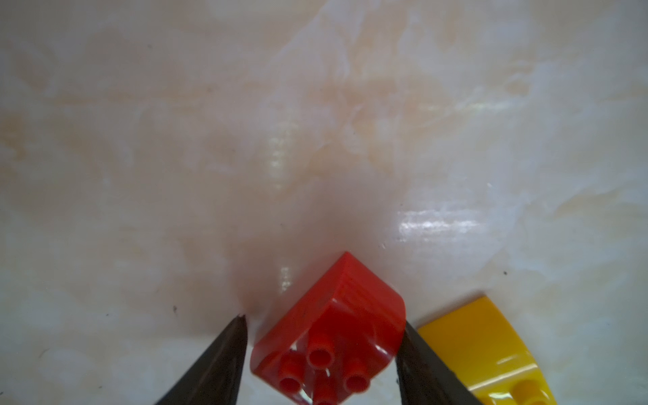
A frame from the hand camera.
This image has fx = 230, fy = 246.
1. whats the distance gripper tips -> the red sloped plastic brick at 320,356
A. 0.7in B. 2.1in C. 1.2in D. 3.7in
A
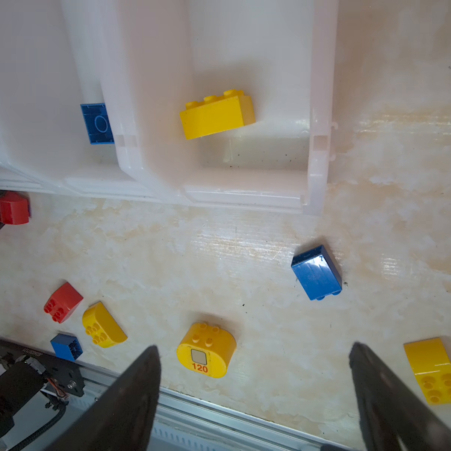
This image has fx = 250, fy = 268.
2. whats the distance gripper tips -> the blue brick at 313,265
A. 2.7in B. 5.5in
B
